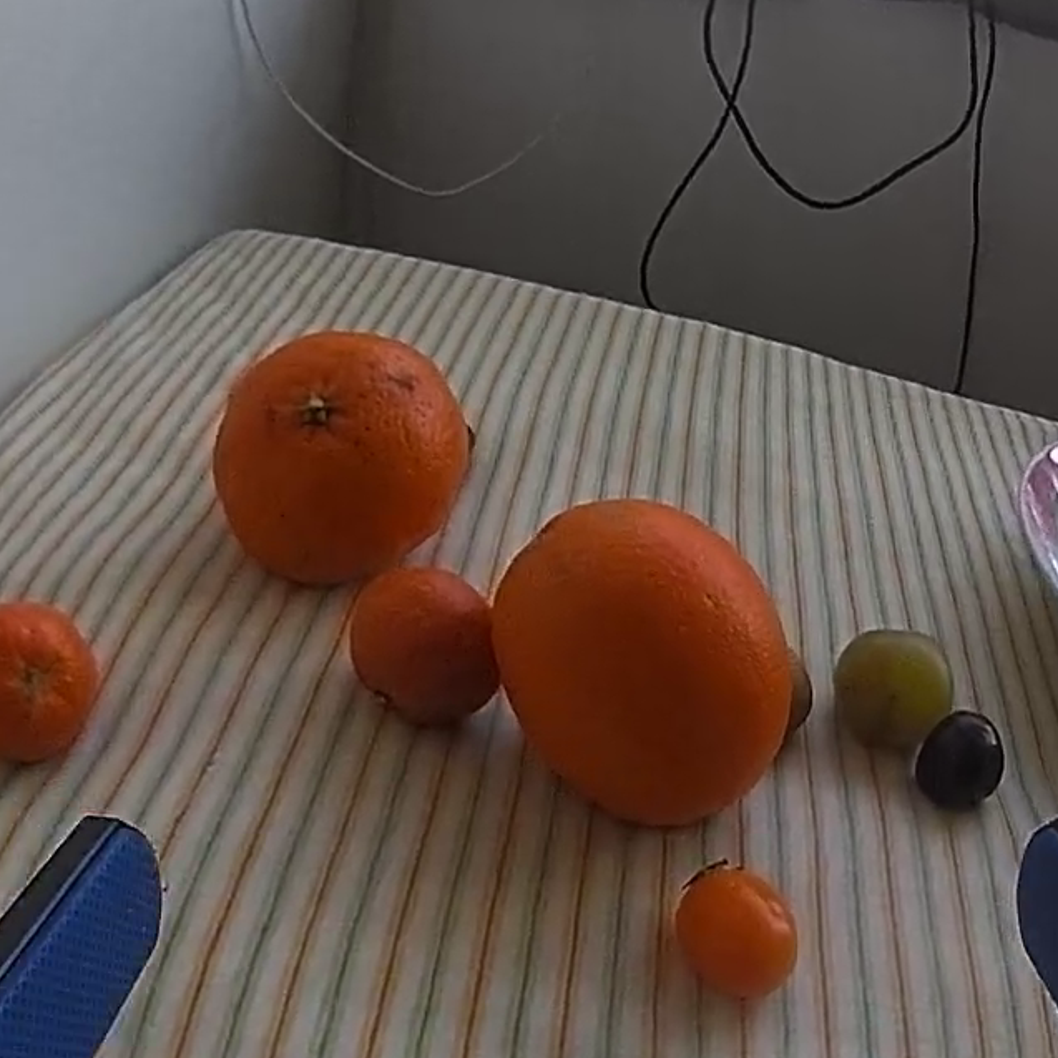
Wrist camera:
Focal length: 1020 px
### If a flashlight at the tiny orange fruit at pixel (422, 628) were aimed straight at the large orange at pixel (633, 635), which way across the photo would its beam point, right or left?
right

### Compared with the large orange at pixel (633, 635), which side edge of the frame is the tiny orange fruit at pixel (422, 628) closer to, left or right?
left

